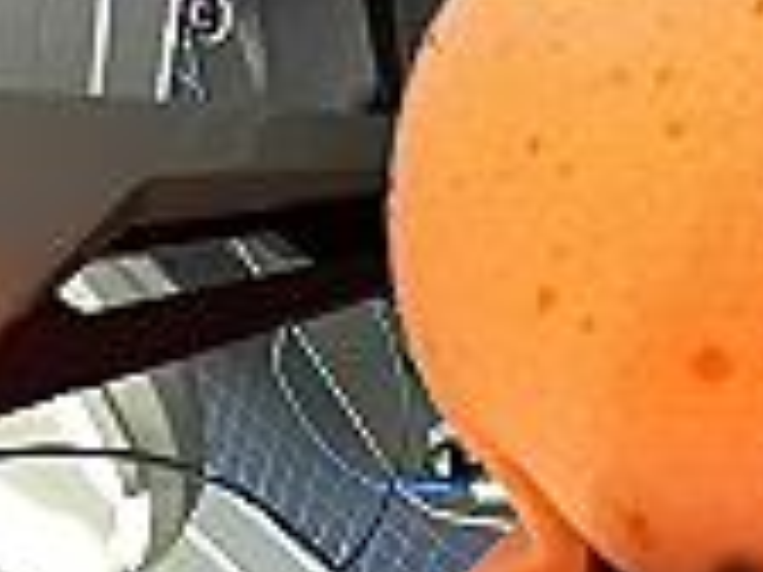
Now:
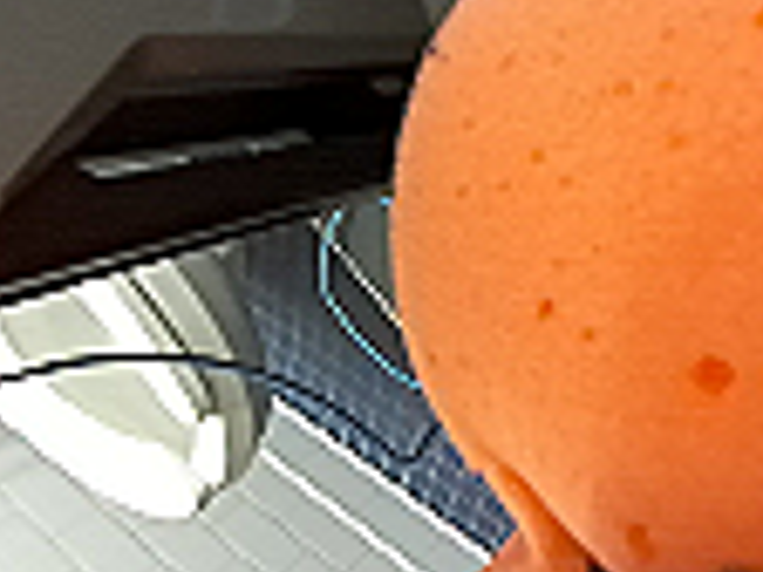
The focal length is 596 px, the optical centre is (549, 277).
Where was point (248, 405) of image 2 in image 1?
[182, 485]
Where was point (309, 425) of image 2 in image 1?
[242, 501]
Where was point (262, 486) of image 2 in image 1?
[183, 569]
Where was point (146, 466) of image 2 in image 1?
[59, 545]
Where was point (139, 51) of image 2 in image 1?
[138, 194]
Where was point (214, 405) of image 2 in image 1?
[143, 480]
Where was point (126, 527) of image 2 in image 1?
out of view
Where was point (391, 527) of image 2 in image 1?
out of view
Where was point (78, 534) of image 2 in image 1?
out of view
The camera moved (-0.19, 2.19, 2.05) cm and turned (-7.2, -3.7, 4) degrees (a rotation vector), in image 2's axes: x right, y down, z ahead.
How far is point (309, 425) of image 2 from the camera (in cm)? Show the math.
In image 1: (242, 501)
Lens distortion: small
Corrected for the turn = (242, 501) rotated by (7.2, 3.7, -4) degrees = (313, 432)
Disparity in y = 432 - 425 = 7 px, too small to triangulate
Depth by eye ≈ 127.8 cm
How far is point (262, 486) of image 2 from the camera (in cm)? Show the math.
In image 1: (183, 569)
Lens distortion: small
Corrected for the turn = (183, 569) rotated by (7.2, 3.7, -4) degrees = (268, 494)
Disparity in y = 494 - 486 = 8 px, too small to triangulate
Depth by eye ≈ 114.9 cm
